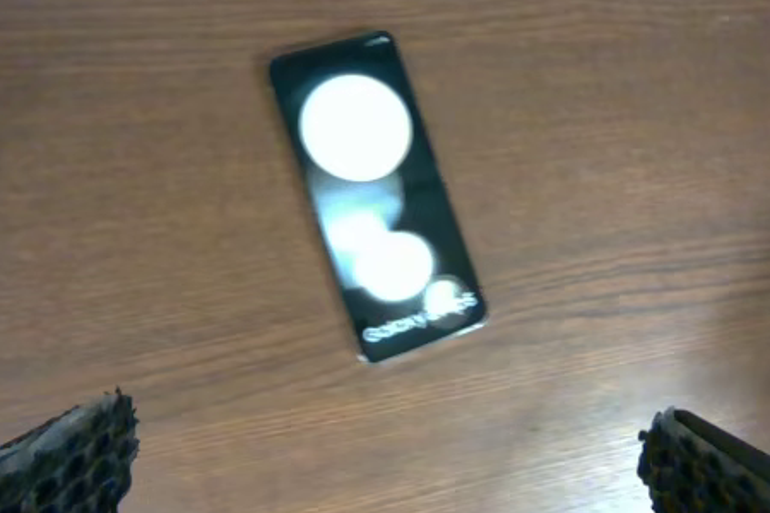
Prompt: fingertips to the phone seen at (390,235) under 0.4 m? Reply YES or NO.
Response: YES

